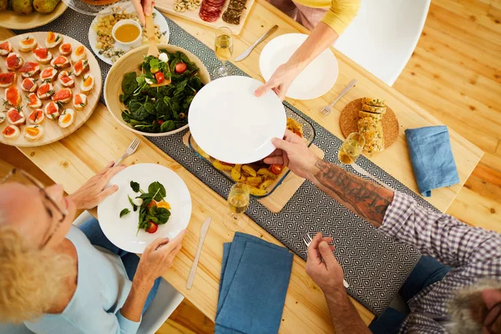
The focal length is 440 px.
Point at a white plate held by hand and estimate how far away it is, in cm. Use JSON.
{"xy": [236, 120], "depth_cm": 130.1}
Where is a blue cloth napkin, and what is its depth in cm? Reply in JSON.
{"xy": [432, 158], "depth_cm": 137.4}
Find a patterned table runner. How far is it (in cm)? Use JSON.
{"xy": [306, 206], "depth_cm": 133.6}
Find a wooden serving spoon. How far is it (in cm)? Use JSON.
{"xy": [154, 48], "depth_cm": 135.0}
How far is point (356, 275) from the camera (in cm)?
127.6
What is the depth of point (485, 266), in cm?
115.4
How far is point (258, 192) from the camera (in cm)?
127.5
